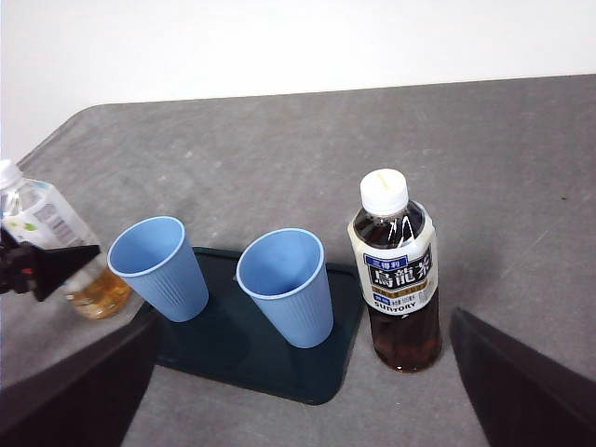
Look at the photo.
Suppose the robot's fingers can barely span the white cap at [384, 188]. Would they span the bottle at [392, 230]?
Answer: No.
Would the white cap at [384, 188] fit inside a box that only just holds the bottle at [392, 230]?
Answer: Yes.
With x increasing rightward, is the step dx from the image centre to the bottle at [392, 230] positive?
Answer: Yes.
